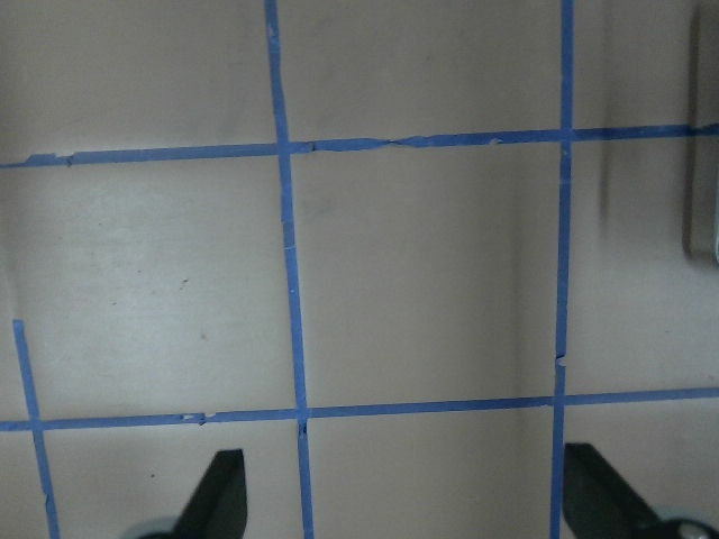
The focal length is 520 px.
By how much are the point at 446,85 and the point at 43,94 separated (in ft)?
1.083

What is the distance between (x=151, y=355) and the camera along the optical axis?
470 mm

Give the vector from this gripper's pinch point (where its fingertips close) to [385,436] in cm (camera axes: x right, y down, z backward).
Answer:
(1.1, 9.8, -32.8)

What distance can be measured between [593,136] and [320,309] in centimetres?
27.5

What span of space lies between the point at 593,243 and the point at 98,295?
436 mm

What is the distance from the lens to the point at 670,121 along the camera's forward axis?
0.437 meters

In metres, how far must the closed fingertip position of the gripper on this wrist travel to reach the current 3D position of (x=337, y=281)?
0.305

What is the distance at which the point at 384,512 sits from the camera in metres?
0.504

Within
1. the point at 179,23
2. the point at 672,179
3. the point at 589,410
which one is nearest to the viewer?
the point at 179,23

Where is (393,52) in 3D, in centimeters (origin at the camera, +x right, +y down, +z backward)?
(2.6, -17.6, -42.4)

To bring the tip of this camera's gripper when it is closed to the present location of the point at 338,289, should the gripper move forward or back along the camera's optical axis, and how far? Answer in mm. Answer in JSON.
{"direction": "forward", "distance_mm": 301}

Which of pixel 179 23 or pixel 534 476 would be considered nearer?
pixel 179 23

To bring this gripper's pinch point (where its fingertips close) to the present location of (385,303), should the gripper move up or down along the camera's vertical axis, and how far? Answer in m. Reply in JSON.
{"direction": "up", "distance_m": 0.027}

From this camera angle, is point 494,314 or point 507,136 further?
point 494,314

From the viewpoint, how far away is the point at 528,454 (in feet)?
1.622

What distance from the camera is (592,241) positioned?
0.456 m

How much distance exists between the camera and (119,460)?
19.25 inches

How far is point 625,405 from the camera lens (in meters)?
0.487

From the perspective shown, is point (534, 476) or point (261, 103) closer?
point (261, 103)

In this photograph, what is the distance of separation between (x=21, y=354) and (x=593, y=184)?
52.5 centimetres

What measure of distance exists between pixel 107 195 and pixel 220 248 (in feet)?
0.341

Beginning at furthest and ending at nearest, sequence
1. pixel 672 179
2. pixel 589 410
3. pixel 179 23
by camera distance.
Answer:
1. pixel 589 410
2. pixel 672 179
3. pixel 179 23

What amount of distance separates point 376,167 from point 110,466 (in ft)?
1.218

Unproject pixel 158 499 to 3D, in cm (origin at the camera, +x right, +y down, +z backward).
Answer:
(-19.3, 21.9, -49.7)

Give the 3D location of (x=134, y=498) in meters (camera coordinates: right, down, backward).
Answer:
(-0.217, 0.218, -0.496)

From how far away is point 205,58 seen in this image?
42.2 centimetres

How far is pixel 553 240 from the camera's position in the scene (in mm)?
456
